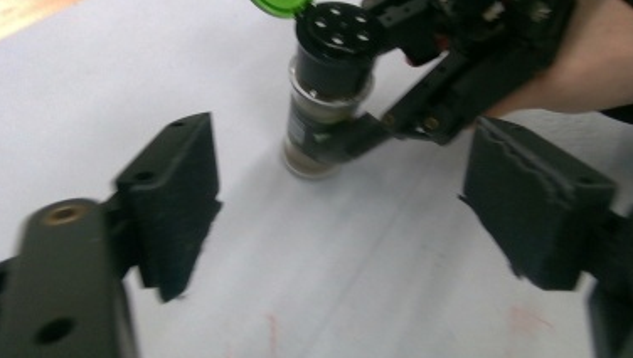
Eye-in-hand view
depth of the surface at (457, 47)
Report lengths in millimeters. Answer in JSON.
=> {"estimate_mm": 164}
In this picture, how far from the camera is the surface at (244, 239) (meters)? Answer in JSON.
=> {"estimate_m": 0.213}
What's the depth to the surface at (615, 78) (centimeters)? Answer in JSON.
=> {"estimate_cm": 17.4}
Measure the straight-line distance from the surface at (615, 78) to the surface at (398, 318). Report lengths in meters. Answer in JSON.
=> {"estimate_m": 0.164}
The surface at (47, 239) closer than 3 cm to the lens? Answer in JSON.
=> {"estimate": false}
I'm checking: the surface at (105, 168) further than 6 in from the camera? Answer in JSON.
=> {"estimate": true}
